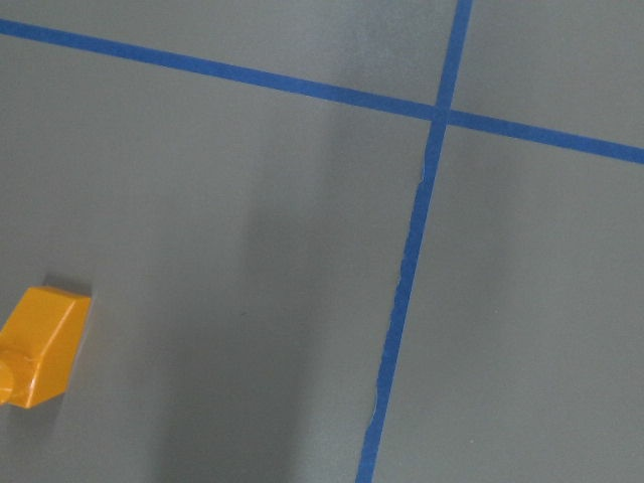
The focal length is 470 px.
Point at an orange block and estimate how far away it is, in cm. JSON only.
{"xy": [41, 334], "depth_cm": 27.1}
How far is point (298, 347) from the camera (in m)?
0.298
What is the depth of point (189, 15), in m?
0.309
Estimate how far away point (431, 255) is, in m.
0.299
